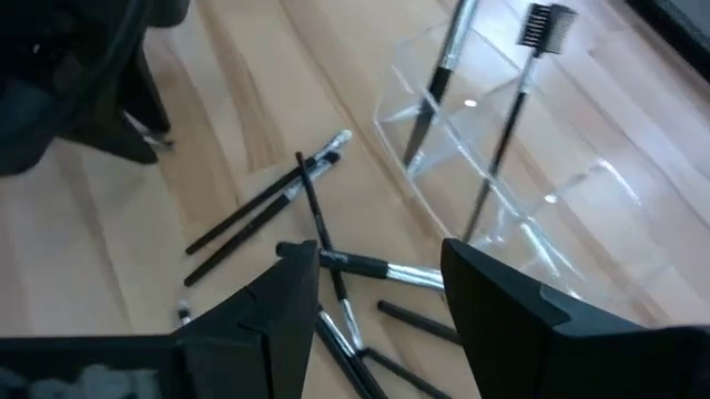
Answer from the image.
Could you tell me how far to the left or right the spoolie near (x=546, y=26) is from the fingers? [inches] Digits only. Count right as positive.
+3.9
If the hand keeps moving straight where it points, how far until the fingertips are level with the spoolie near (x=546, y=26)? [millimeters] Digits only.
126
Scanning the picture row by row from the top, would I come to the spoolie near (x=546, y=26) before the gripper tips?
yes
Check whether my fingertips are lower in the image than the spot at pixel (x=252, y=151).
yes
